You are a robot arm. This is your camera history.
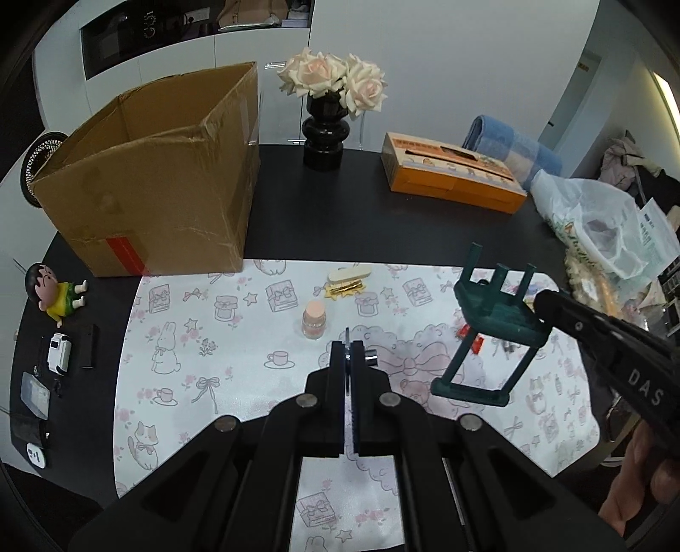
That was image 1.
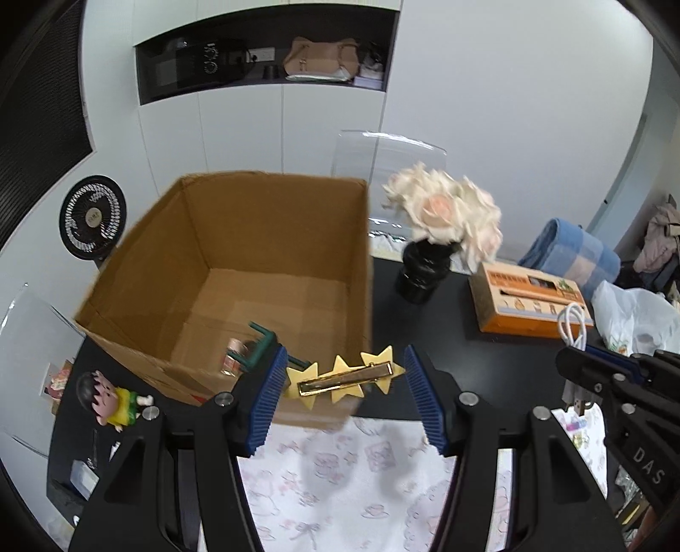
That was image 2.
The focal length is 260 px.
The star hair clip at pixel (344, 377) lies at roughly 10.8 centimetres from the camera.
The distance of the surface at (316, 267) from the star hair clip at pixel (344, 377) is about 33.7 centimetres.
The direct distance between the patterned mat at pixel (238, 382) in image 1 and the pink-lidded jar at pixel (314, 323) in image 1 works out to 10.7 centimetres.
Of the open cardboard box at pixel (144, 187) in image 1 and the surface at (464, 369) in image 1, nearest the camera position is the open cardboard box at pixel (144, 187) in image 1.
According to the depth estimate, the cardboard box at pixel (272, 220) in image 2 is 36.0 centimetres from the camera.
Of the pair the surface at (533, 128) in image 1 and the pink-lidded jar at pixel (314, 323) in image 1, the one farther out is the surface at (533, 128) in image 1.
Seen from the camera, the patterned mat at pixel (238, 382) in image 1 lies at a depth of 24.5 centimetres.
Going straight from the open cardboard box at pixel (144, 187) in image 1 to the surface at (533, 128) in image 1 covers 184.4 centimetres.
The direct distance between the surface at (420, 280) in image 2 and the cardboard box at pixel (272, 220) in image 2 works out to 24.9 centimetres.
